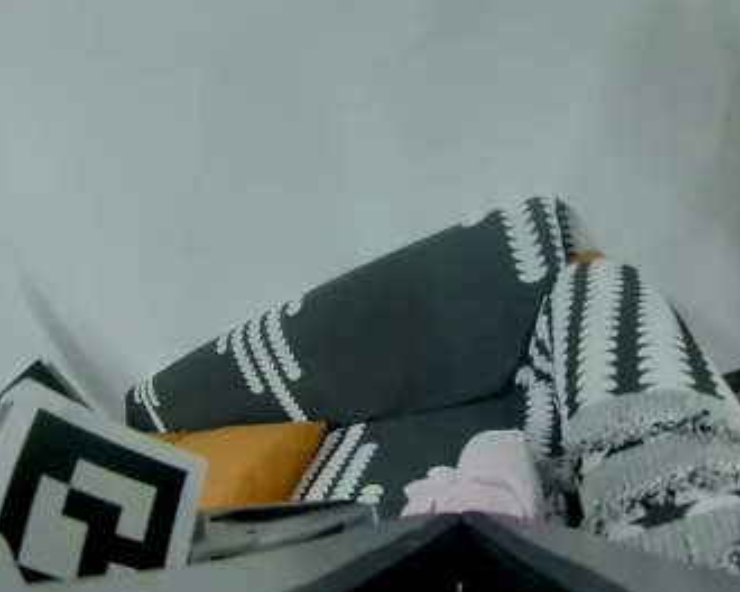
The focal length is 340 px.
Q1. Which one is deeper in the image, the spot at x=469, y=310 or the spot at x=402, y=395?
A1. The spot at x=402, y=395

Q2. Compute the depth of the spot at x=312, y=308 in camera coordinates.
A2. About 688 millimetres

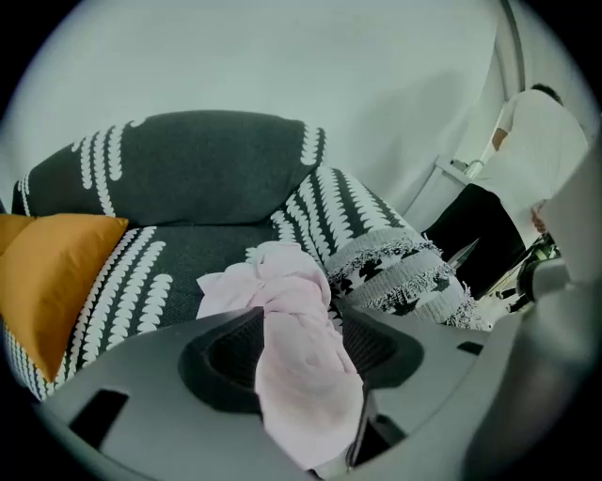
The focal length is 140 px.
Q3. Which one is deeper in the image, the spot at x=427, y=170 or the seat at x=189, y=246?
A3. The spot at x=427, y=170

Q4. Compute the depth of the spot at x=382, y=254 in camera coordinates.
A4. About 191 millimetres

